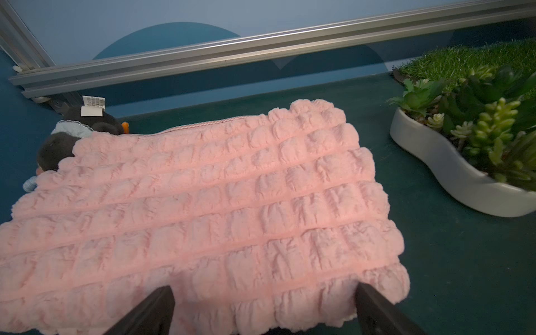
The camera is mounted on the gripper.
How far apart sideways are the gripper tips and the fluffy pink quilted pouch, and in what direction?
Left: 1.7 centimetres
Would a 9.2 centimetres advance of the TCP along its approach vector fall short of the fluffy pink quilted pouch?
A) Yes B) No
B
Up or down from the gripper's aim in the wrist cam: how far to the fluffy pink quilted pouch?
Up: 1.6 centimetres
